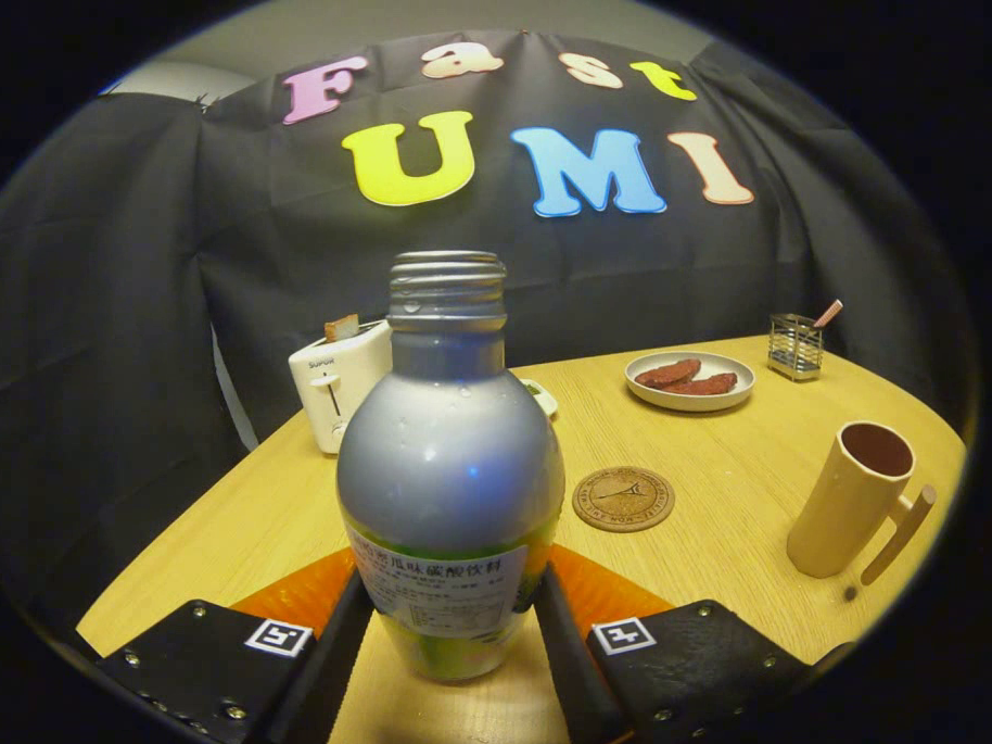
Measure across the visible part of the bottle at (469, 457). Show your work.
Actual span ≈ 5.8 cm
Edges: (337, 491), (555, 436)
Span in the image = √((555 − 337)² + (491 − 436)²) = 225 px
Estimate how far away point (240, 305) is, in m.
0.706
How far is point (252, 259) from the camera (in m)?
0.666
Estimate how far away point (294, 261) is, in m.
0.674
